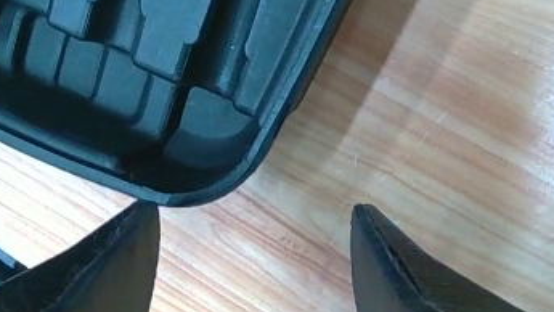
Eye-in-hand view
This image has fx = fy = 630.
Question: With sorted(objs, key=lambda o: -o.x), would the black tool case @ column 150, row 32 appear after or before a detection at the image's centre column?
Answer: after

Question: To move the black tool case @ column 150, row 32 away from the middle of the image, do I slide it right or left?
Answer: left

